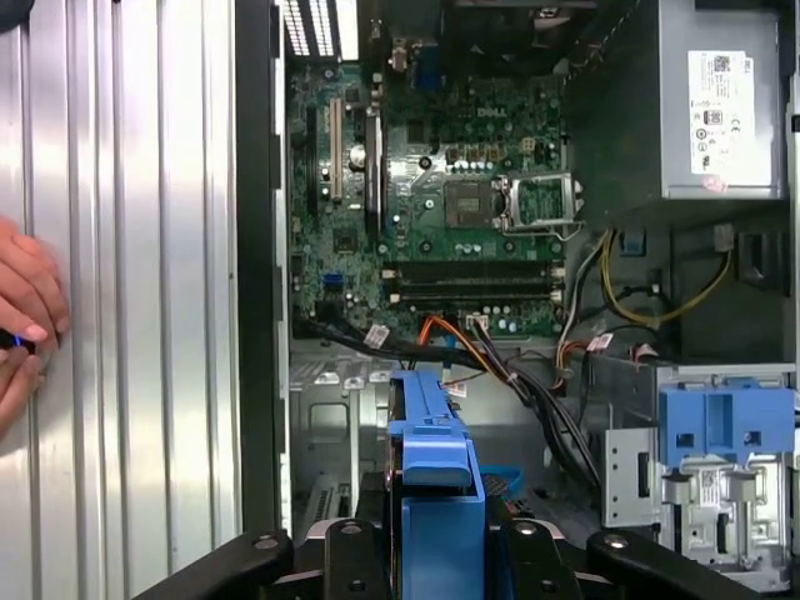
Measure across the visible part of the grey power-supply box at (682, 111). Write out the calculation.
True size ~ 16.5 cm
Opposite edges: (568, 115), (784, 108)
Size in the image = sqrt((784 - 568)**2 + (115 - 108)**2) = 216 px
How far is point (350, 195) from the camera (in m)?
0.437
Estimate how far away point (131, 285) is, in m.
0.447
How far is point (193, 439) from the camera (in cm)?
44.9
